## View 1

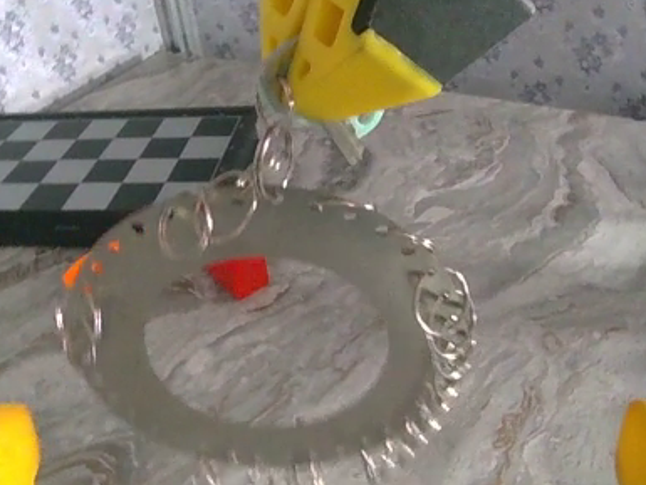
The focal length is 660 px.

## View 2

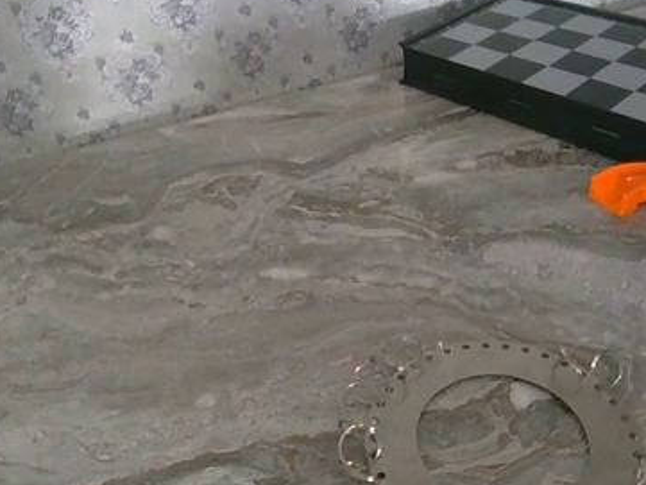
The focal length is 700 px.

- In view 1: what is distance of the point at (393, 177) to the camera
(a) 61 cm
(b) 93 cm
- a
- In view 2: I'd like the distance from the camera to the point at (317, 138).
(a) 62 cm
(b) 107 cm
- a
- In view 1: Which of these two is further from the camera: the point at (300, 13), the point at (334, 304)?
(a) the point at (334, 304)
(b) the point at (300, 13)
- a
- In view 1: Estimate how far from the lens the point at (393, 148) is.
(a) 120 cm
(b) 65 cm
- b
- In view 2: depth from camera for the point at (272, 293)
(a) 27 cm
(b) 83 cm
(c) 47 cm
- c
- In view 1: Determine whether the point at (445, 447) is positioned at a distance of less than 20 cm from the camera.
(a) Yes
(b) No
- b
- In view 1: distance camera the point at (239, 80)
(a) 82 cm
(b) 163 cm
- a
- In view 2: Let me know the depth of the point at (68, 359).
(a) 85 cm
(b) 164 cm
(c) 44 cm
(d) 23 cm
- c
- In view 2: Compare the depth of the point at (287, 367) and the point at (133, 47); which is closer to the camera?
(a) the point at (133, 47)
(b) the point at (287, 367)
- b
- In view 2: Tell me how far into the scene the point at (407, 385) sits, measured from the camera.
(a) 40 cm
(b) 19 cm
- a
